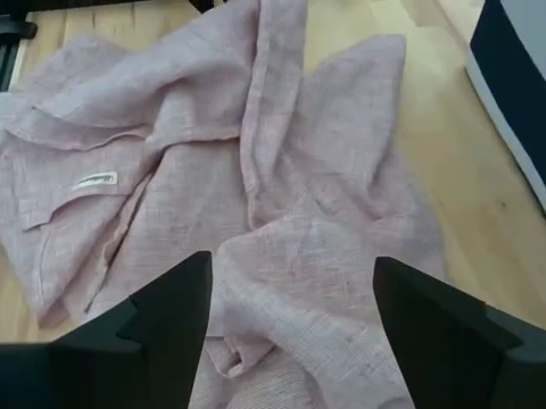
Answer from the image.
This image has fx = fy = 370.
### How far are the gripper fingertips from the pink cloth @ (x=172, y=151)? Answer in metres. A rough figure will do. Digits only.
0.22

